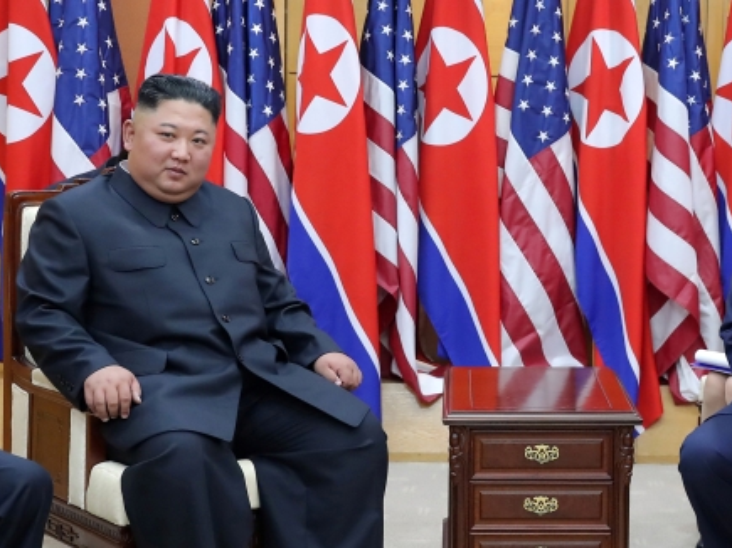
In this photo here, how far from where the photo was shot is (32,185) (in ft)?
17.5

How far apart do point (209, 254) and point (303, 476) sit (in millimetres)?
589

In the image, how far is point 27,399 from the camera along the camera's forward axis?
12.3ft

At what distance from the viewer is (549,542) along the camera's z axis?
3.48 metres

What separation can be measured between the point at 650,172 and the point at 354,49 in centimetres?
117

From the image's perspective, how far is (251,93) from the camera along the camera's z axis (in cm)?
536

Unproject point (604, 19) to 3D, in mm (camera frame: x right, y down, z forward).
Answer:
(848, -907, 5249)

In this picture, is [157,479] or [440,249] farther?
[440,249]

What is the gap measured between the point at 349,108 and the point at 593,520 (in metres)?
2.18

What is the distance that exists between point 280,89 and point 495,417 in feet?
7.48

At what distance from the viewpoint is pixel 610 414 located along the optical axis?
343 cm

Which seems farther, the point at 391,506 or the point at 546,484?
the point at 391,506

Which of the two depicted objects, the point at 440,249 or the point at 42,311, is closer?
the point at 42,311

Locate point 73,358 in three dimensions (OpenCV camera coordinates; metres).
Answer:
(-0.65, 0.19, 3.38)

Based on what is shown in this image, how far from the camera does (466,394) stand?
3745 mm

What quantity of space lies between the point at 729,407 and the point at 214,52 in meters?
2.61

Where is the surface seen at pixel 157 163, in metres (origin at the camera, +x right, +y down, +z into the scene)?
(-0.49, -0.26, 3.62)

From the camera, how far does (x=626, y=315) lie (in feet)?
17.5

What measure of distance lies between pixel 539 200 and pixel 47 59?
180 centimetres

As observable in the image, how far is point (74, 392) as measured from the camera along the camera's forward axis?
11.1 ft

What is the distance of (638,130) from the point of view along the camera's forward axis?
5253 mm
